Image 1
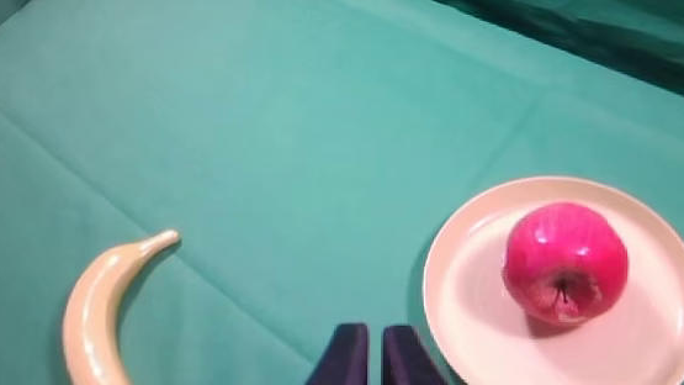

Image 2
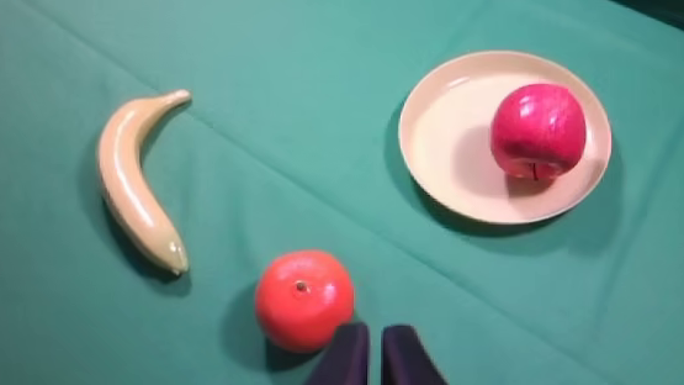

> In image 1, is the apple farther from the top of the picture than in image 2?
Yes.
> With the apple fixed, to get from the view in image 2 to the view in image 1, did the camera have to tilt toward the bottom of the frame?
No.
